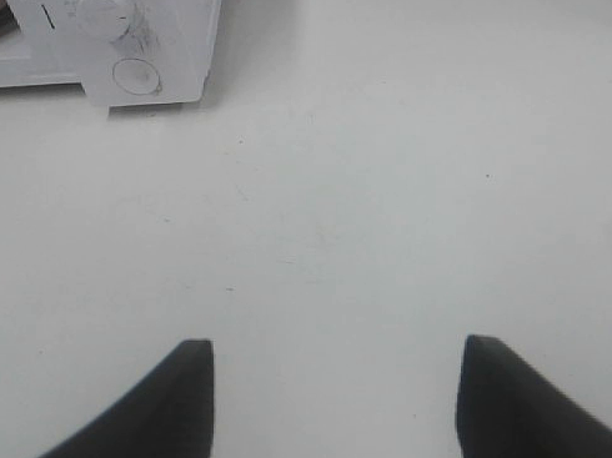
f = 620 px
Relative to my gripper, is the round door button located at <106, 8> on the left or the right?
Hmm, left.
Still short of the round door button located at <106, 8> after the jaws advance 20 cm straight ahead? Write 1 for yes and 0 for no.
1
